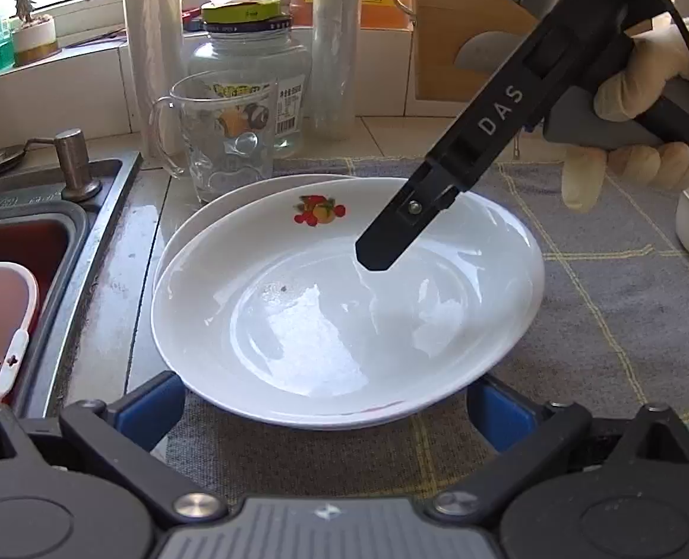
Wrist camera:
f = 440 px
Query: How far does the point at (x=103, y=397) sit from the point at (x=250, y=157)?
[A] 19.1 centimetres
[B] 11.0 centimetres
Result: A
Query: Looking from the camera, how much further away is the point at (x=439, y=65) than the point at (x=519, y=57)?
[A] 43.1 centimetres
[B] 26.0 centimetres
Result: B
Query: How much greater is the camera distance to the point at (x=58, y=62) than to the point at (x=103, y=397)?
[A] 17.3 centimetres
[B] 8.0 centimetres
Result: A
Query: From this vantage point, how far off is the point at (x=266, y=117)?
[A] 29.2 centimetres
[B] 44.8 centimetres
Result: A
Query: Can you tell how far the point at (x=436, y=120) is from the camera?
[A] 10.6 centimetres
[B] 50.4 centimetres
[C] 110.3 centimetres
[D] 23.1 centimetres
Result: B
